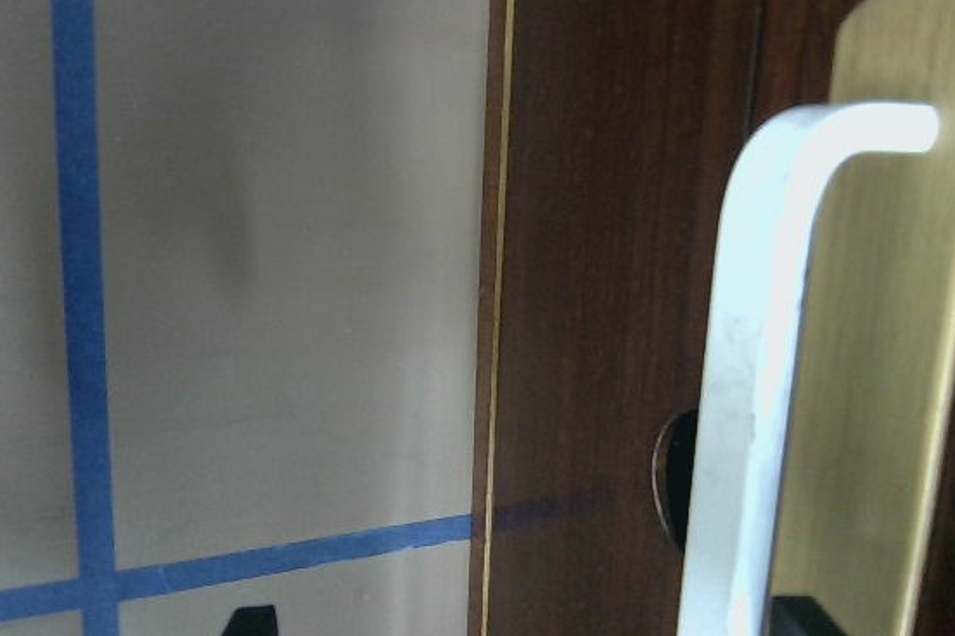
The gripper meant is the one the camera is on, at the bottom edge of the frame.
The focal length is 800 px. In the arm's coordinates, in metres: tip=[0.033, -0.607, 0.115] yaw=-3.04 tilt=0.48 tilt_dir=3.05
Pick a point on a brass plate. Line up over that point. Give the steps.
Brass plate: pixel (884, 346)
Where the gripper would land: (330, 442)
Offset right in the picture ≈ 0.049 m
Offset up in the picture ≈ 0.057 m
Picture right, in the arm's axes = (cos(yaw), sin(yaw)) = (cos(-3.04), sin(-3.04)) = (-0.995, -0.101)
Picture up, in the arm's axes = (-sin(yaw), cos(yaw)) = (0.101, -0.995)
Move = offset right × picture right + offset up × picture up = 0.049 × (-0.995, -0.101) + 0.057 × (0.101, -0.995) = (-0.043, -0.062) m
Goal = tip + move = (0.033, -0.607) + (-0.043, -0.062) = (-0.010, -0.669) m
Length of the move = √((-0.043)² + (-0.062)²) = 0.075 m
Lined up before moving (within 0.02 m)? 0.075 ≥ 0.02, so no
